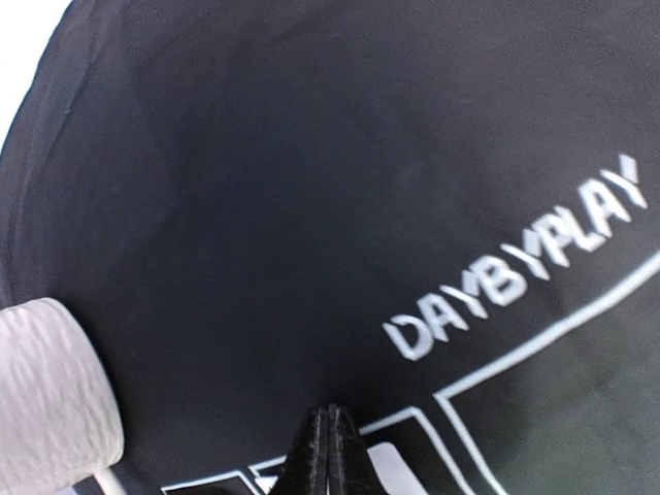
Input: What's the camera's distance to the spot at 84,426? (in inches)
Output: 4.5 in
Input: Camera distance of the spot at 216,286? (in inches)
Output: 4.1 in
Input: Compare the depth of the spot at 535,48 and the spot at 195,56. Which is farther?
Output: the spot at 195,56
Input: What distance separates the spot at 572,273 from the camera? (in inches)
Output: 2.6 in
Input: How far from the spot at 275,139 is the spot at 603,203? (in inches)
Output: 3.3 in
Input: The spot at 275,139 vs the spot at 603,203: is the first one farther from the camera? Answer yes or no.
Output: yes
